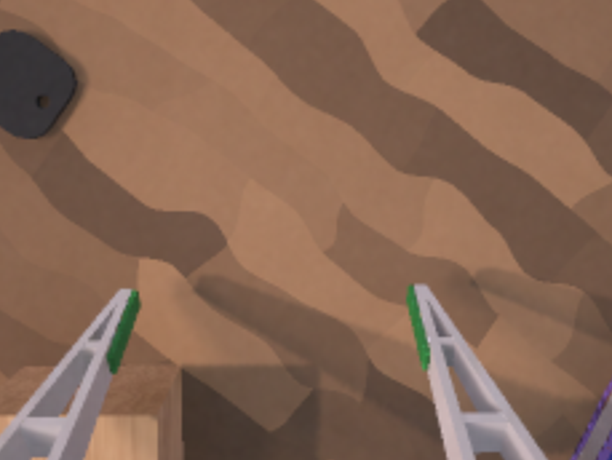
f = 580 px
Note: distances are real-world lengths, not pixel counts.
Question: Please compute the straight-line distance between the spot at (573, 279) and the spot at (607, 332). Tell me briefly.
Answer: My estimate is 0.8 in.

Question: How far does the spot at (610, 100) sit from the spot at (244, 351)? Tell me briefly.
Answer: approx 5.2 in

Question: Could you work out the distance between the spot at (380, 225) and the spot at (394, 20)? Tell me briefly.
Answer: Around 2.3 in.

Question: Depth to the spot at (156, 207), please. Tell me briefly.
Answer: Around 6.6 in.

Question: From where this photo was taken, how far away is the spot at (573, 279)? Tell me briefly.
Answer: Roughly 7.0 in from the viewpoint.

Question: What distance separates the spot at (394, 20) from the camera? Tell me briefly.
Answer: The camera is 6.5 in from the spot at (394, 20).

